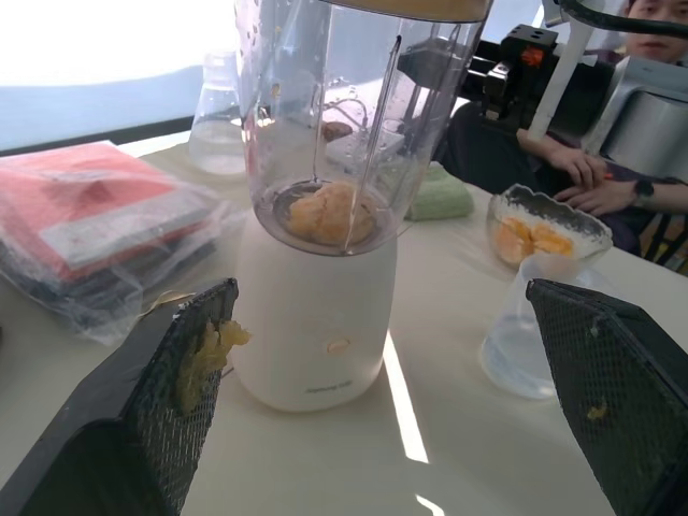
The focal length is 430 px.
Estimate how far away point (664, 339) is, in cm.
6.8
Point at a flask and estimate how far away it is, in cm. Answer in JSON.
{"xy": [220, 129], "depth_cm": 61.2}
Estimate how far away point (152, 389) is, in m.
0.062
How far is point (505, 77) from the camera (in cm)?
26.9
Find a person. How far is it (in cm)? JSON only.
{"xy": [608, 198], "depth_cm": 97.8}
